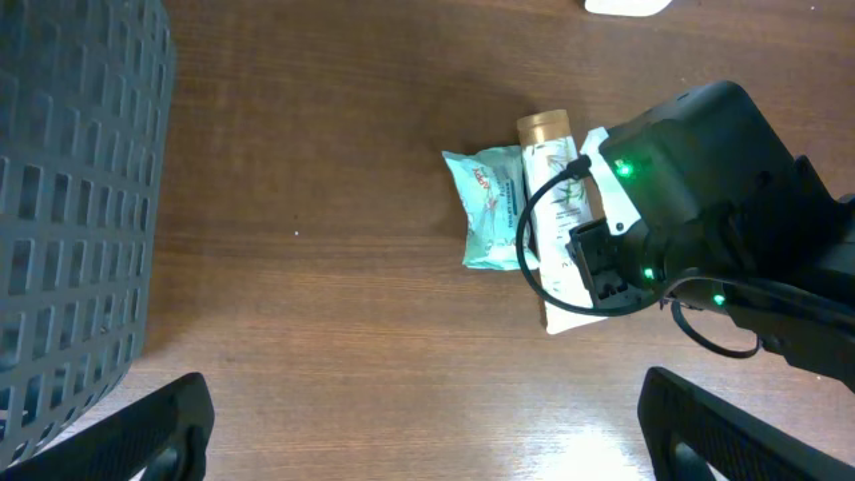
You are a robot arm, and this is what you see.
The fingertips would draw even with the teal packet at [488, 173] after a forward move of 31.6 centimeters.
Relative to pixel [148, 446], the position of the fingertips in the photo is higher.
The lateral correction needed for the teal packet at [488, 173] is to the right.
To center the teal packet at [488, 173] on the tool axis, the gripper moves 5.3 centimeters right and 4.7 centimeters down.
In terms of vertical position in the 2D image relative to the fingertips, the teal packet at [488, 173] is further up.
